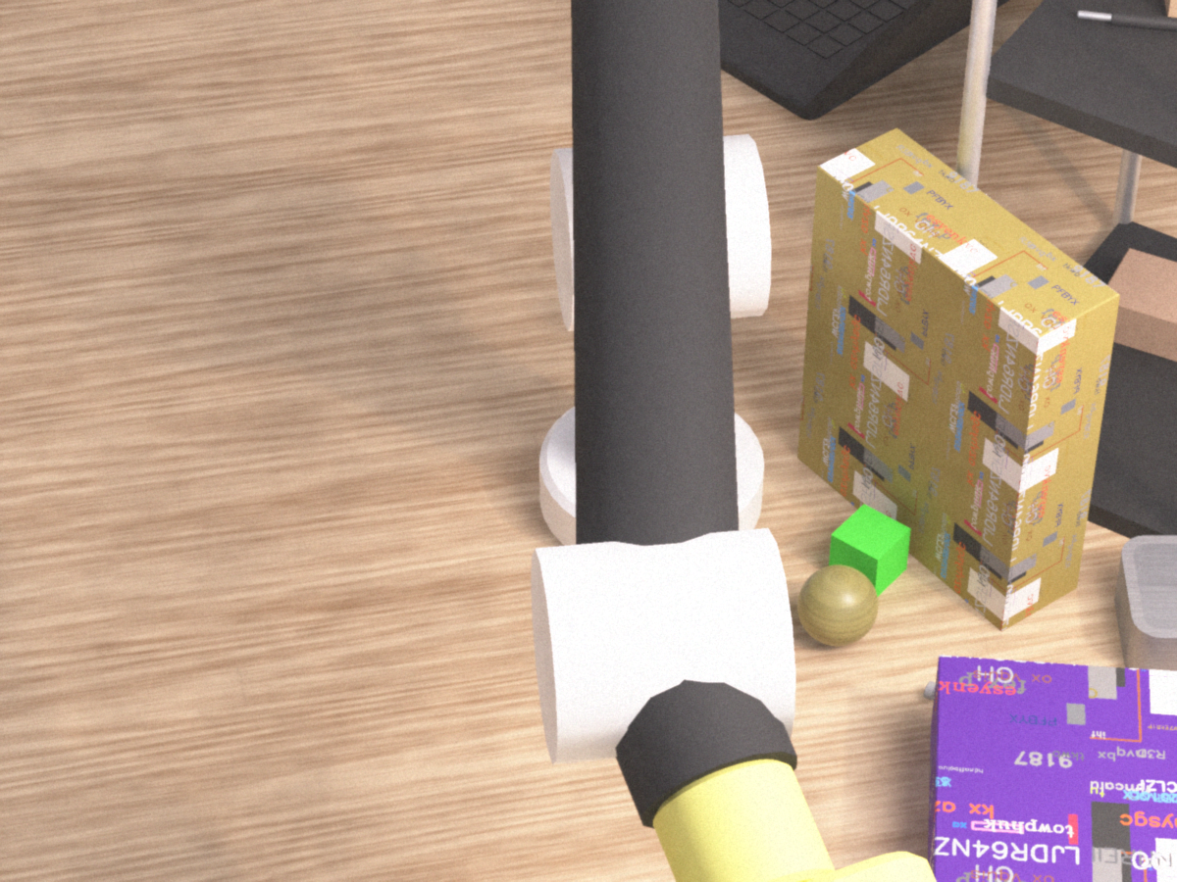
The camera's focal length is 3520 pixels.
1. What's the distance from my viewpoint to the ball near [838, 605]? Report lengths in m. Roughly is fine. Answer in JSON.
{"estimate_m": 1.8}
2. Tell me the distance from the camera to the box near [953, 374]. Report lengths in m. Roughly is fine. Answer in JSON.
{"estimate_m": 1.8}
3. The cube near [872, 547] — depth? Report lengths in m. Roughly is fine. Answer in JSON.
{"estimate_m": 1.9}
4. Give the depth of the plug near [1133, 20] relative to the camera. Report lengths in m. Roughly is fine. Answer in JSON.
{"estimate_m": 1.8}
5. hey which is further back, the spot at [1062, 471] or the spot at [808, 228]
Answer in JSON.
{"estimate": "spot at [808, 228]"}
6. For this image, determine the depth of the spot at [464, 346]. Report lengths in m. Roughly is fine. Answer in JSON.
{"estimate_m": 2.0}
